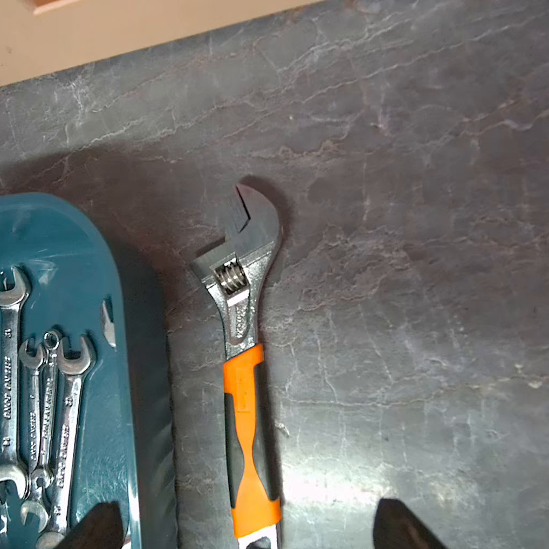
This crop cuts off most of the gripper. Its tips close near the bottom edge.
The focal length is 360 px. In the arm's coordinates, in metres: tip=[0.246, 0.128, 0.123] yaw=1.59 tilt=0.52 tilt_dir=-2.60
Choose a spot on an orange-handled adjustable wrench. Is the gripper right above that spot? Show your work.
Orange-handled adjustable wrench: pixel (233, 268)
Where the gripper would land: (301, 411)
Gap right in the image ≈ -0.036 m
Gap up in the image ≈ 0.076 m
Image right, in the arm's axes = (cos(yaw), sin(yaw)) = (cos(1.59), sin(1.59)) = (-0.019, 1.000)
Image up, in the arm's axes = (-sin(yaw), cos(yaw)) = (-1.000, -0.019)
Move = gap right × image right + gap up × image up = -0.036 × (-0.019, 1.000) + 0.076 × (-1.000, -0.019) = (-0.075, -0.037) m
Goal = tip + move = (0.246, 0.128) + (-0.075, -0.037) = (0.171, 0.091) m
Distance to move = √((-0.075)² + (-0.037)²) = 0.084 m
Lined up (within 0.02 m)? 0.084 ≥ 0.02, so no
